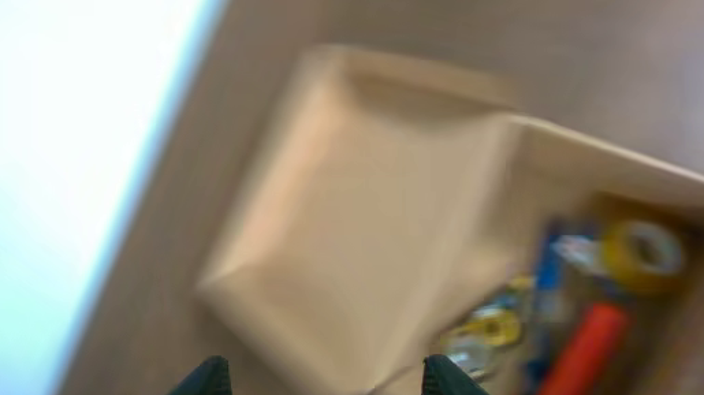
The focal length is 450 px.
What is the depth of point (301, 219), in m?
0.342
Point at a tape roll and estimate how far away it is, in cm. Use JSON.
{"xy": [645, 259], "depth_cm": 28.8}
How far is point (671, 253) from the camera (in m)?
0.285
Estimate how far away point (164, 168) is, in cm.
50.6
